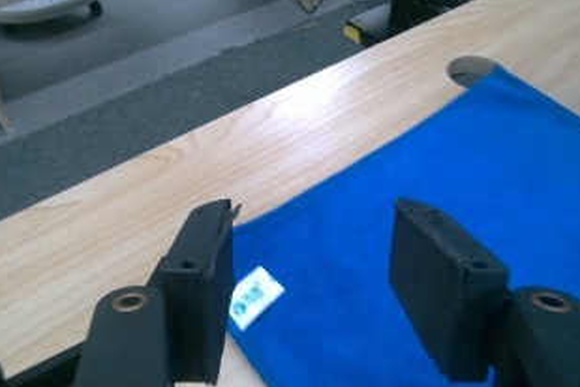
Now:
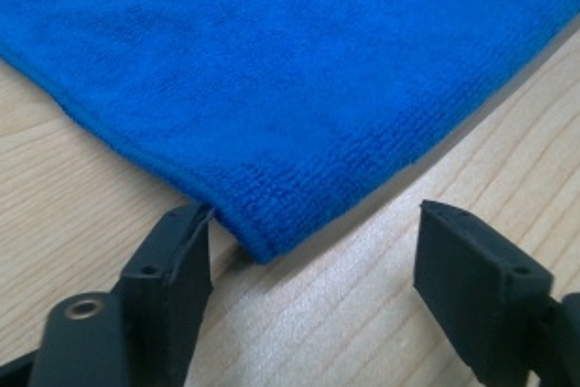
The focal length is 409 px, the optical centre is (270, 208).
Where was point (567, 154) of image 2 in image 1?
out of view
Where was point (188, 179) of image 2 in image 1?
out of view
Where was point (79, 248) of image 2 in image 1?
out of view
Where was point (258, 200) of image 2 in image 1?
out of view
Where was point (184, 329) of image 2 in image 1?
on the gripper
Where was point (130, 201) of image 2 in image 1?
out of view
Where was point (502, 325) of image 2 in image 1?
on the gripper
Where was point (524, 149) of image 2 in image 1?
out of view
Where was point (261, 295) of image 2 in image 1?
out of view
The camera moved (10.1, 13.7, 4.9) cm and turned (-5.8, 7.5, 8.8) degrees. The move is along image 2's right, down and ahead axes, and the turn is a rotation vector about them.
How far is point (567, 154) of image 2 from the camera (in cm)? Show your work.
In image 1: out of view, so can't triangulate
Depth ≈ 13.1 cm
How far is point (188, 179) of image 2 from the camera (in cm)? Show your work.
In image 1: out of view, so can't triangulate
Depth ≈ 10.0 cm
